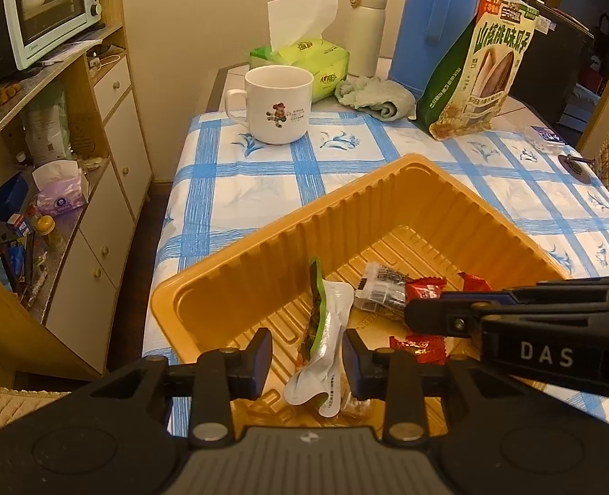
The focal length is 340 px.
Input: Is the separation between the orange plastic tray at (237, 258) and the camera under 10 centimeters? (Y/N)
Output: N
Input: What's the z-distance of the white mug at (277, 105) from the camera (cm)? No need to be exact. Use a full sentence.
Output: Relative to the camera, the white mug at (277, 105) sits at a depth of 36 centimeters.
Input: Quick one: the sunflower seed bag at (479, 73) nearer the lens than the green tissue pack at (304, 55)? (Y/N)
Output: Y
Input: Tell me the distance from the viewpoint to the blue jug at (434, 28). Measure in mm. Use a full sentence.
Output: The blue jug at (434, 28) lies at roughly 421 millimeters from the camera.
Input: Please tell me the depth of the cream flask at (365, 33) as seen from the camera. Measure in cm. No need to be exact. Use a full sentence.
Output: Relative to the camera, the cream flask at (365, 33) sits at a depth of 53 centimeters.
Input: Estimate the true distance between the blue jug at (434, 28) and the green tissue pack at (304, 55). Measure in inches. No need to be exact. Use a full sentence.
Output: The vector from the blue jug at (434, 28) to the green tissue pack at (304, 55) has a length of 9 inches.
